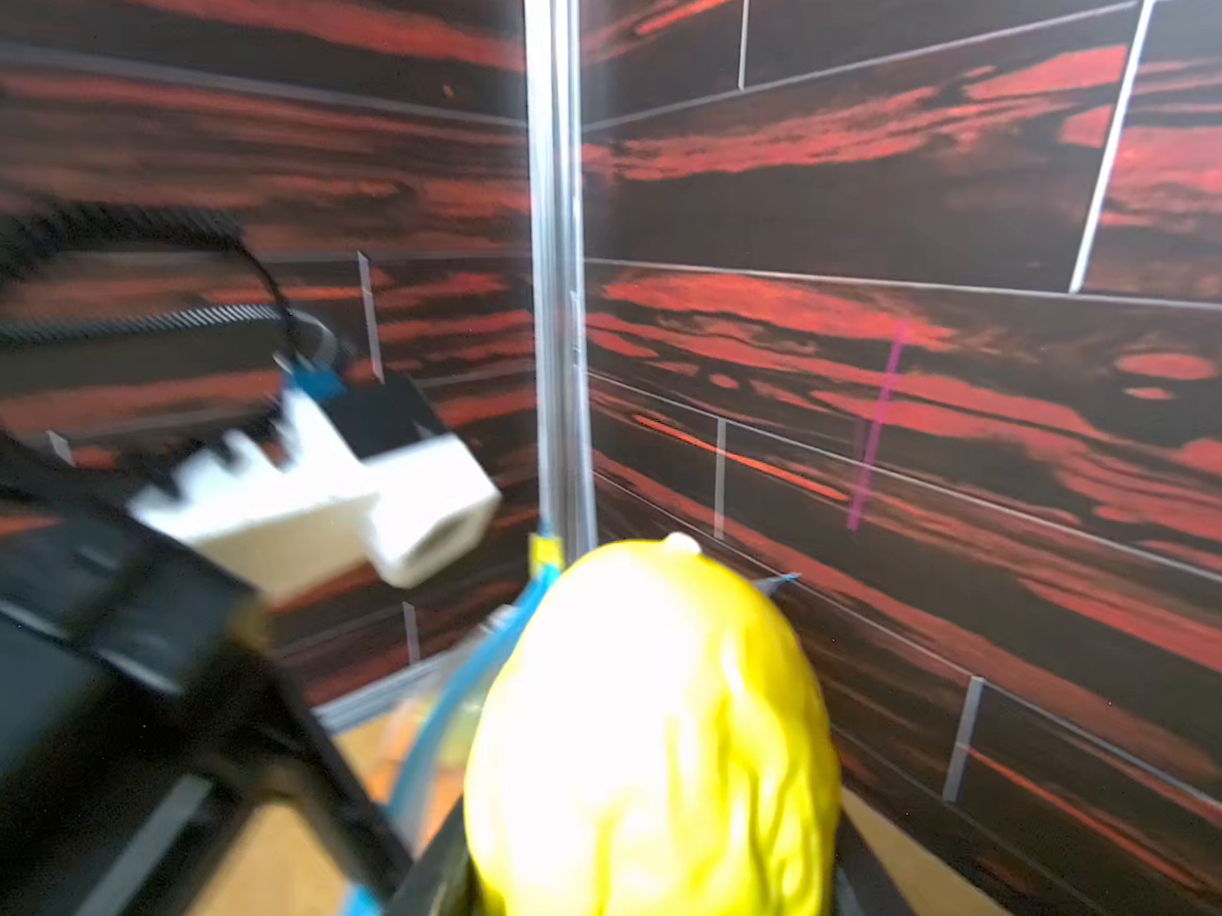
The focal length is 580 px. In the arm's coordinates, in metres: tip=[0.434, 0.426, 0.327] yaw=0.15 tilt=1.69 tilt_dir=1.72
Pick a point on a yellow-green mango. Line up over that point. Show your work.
Yellow-green mango: at (651, 761)
Where the gripper would land: (623, 816)
Gap right in the picture ≈ 0.002 m
Gap up in the picture ≈ -0.019 m (measured in the arm's xy plane; from this camera angle, the point appears above the landing spot)
Picture right, in the arm's axes = (cos(yaw), sin(yaw)) = (cos(0.15), sin(0.15)) = (0.989, 0.149)
Picture up, in the arm's axes = (-sin(yaw), cos(yaw)) = (-0.149, 0.989)
Move = gap right * picture right + gap up * picture up = 0.002 * (0.989, 0.149) + (-0.019) * (-0.149, 0.989) = (0.005, -0.018) m
Target = tip + move = (0.434, 0.426) + (0.005, -0.018) = (0.439, 0.408) m
Length of the move = sqrt(0.005^2 + (-0.018)^2) = 0.019 m
Lined up already (within 0.02 m)? 0.019 < 0.02, so yes
